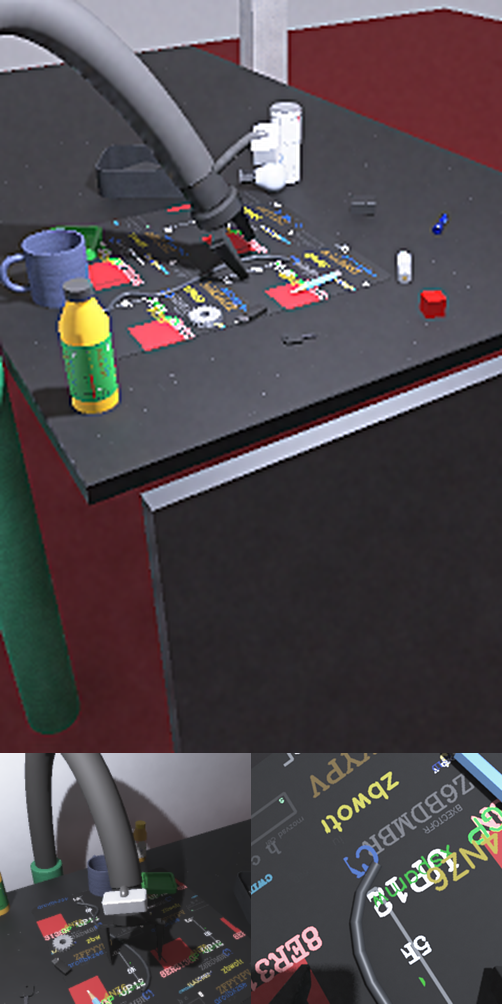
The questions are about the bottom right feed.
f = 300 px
point (291,921) distance to camera - 7.4 inches
camera depth of point (473,842) - 6.7 inches
distance camera to point (327,763) - 7.7 inches
